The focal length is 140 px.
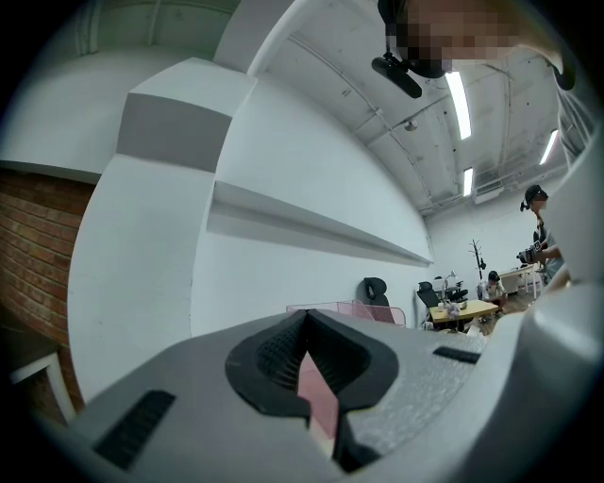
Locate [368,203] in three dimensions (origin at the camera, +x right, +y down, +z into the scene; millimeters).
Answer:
(601, -339, 1225)

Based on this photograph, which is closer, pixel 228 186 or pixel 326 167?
pixel 228 186

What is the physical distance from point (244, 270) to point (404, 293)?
2067 millimetres

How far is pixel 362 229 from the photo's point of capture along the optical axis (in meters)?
1.00

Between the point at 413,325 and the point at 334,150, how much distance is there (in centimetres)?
271.9

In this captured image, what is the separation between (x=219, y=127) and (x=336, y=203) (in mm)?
732

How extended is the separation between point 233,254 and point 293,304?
1.249 ft

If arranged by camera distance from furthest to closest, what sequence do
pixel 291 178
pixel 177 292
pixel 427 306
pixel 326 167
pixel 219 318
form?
pixel 427 306, pixel 326 167, pixel 291 178, pixel 219 318, pixel 177 292

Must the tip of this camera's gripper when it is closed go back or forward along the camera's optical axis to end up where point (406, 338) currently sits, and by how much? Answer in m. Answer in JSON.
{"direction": "back", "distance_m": 0.051}

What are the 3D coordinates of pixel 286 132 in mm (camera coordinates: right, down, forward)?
(-110, -704, 800)

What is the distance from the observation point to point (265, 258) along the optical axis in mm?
667

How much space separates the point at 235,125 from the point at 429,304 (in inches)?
119.55

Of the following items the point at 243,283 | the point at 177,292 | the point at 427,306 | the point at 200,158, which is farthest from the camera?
the point at 427,306

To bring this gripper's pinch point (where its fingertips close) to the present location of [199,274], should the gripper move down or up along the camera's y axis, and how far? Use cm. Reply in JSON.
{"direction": "down", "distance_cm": 8.0}

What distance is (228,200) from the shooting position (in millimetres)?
592

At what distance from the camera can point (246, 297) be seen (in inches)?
22.26

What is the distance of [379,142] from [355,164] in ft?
3.79

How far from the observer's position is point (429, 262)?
3.25 m

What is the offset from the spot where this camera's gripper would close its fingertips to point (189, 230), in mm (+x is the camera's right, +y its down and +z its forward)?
(-338, -80, 239)

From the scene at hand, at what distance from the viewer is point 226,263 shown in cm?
55.4

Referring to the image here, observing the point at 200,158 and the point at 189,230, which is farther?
the point at 200,158

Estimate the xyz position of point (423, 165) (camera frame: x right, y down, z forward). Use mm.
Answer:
(2654, -1651, 2389)

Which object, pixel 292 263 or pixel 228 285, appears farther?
pixel 292 263

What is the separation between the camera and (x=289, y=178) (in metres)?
0.69

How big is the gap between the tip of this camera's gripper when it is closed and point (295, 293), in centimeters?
64.7

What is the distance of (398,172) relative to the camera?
2.44m

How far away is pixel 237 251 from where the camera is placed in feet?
1.96
